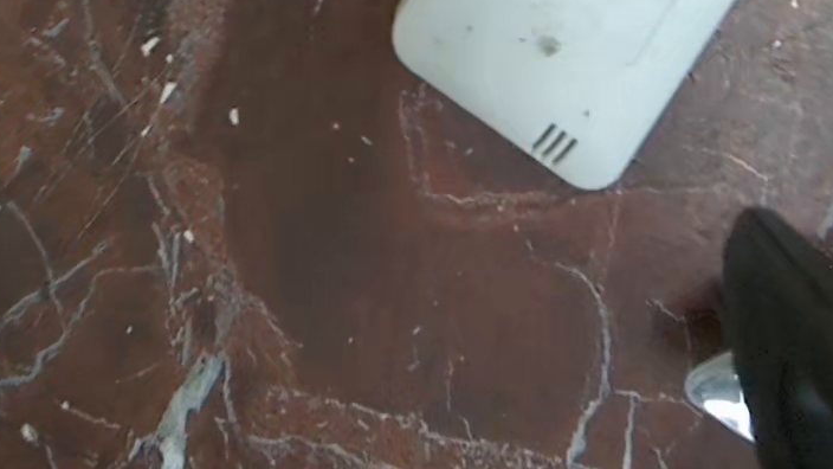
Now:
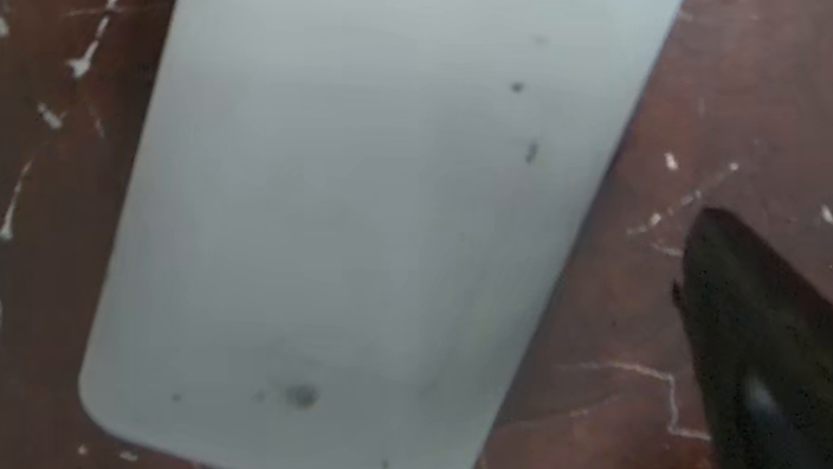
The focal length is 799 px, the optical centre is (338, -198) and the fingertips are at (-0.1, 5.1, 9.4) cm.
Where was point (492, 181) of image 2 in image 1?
out of view
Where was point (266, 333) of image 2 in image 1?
out of view
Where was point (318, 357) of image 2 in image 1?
[566, 21]
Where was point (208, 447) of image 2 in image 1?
[471, 78]
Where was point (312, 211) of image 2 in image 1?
out of view
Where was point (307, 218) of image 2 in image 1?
out of view
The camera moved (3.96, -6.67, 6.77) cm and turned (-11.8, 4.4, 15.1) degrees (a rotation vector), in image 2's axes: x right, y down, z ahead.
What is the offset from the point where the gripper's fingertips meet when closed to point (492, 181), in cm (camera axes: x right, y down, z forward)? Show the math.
Same point in image 1: out of view, so can't triangulate
Estimated depth ≈ 9.0 cm
Right of the camera ≈ 1.7 cm
Down from the camera ≈ 4.0 cm
Offset = (right, down, depth) − fingertips = (1.7, 4.0, 9.0) − (-0.1, 5.1, 9.4) = (1.8, -1.1, -0.4) cm
Between the fingers? maybe
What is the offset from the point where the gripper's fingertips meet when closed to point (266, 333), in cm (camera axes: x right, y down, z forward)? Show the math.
Same point in image 1: out of view, so can't triangulate
Estimated depth ≈ 9.6 cm
Right of the camera ≈ -0.9 cm
Down from the camera ≈ 6.0 cm
Offset = (right, down, depth) − fingertips = (-0.9, 6.0, 9.6) − (-0.1, 5.1, 9.4) = (-0.8, 0.9, 0.2) cm
Between the fingers? yes
